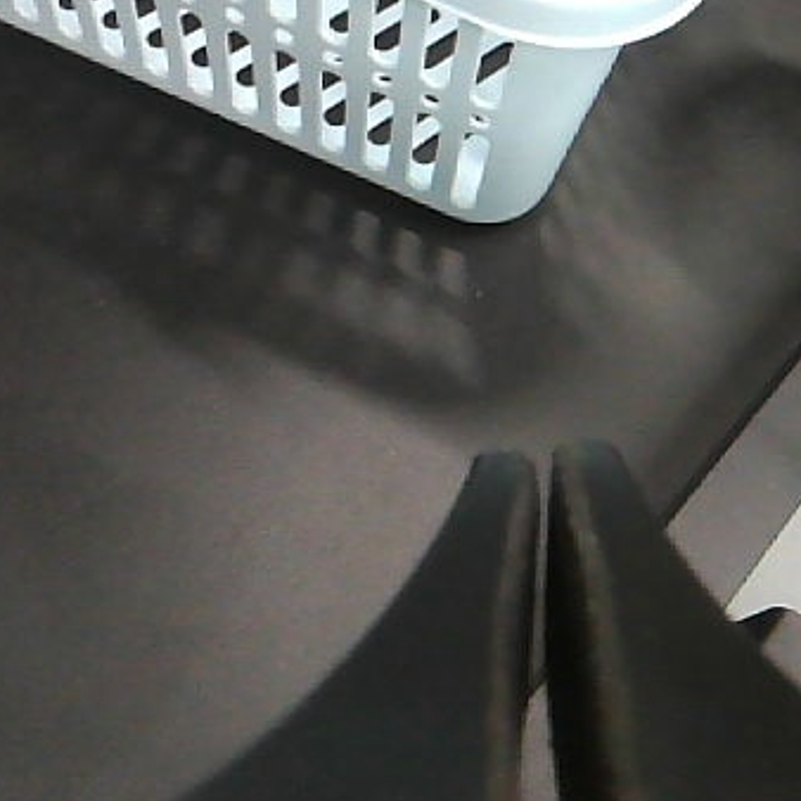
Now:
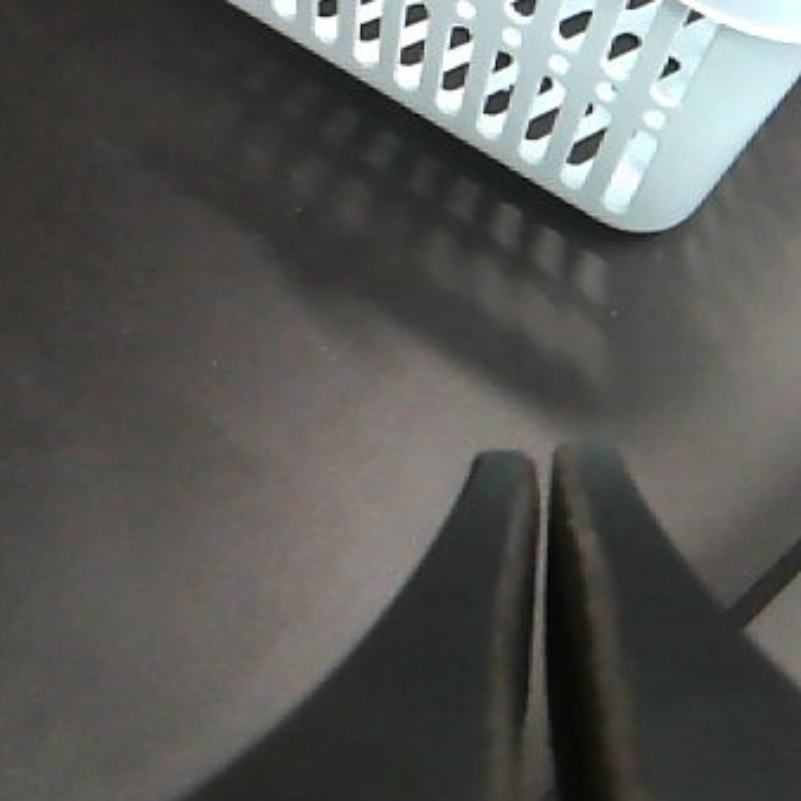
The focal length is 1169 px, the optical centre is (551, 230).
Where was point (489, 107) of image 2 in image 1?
[329, 120]
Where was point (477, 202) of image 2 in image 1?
[331, 214]
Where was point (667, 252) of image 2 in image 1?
[522, 237]
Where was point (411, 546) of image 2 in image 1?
[303, 554]
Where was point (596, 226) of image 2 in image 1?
[449, 222]
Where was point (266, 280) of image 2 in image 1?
[135, 319]
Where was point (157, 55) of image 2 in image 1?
[0, 109]
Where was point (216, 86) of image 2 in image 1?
[64, 132]
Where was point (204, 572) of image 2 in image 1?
[106, 609]
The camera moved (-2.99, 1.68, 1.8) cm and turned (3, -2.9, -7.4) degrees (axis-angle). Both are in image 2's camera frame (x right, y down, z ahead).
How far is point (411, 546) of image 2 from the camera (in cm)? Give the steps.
Same point in image 1: (303, 554)
Lens distortion: small
With the camera's turn undone = (303, 554) rotated by (-3, 2.9, 7.4) degrees = (317, 586)
Shift in x = 317 - 411 = -94 px
Pixels from centre = 317 - 551 = -234 px
Depth = (focal length × move right - pixels from centre × move ahead) / shift = (1169 × (-2.99) - (-234) × 1.8) / (-94) = (-3495.31 - (-421.2)) / (-94) = -3074.11 / (-94) = 32.7 cm
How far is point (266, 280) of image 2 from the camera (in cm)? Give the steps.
Same point in image 1: (135, 319)
Lens distortion: small
With the camera's turn undone = (135, 319) rotated by (-3, 2.9, 7.4) degrees = (187, 329)
Shift in x = 187 - 266 = -79 px
Pixels from centre = 187 - 551 = -364 px
Depth = (focal length × move right - pixels from centre × move ahead) / shift = (1169 × (-2.99) - (-364) × 1.8) / (-79) = (-3495.31 - (-655.2)) / (-79) = -2840.11 / (-79) = 36.0 cm
